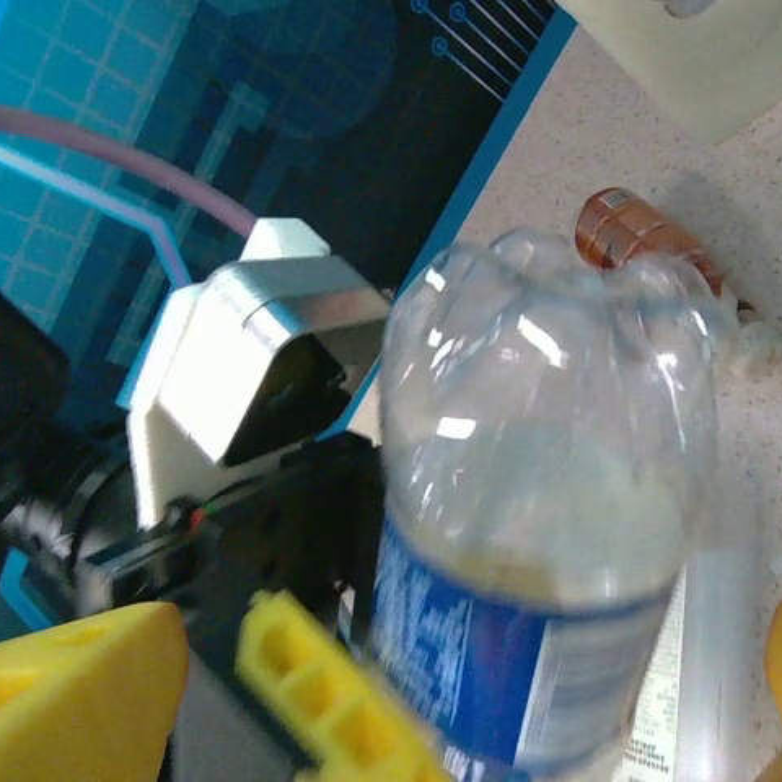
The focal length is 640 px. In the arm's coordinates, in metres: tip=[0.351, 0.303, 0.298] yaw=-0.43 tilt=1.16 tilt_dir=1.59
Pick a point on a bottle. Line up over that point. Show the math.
Bottle: pixel (548, 411)
Where the gripper would land: (501, 638)
Offset right in the picture ≈ 0.021 m
Offset up in the picture ≈ 0.026 m
Picture right, in the arm's axes = (cos(yaw), sin(yaw)) = (cos(-0.43), sin(-0.43)) = (0.909, -0.417)
Picture up, in the arm's axes = (-sin(yaw), cos(yaw)) = (0.417, 0.909)
Move = offset right × picture right + offset up × picture up = 0.021 × (0.909, -0.417) + 0.026 × (0.417, 0.909) = (0.030, 0.015) m
Goal = tip + move = (0.351, 0.303) + (0.030, 0.015) = (0.381, 0.318) m
Distance to move = √(0.030² + 0.015²) = 0.034 m
Lined up already (within 0.02 m)? 0.034 ≥ 0.02, so no
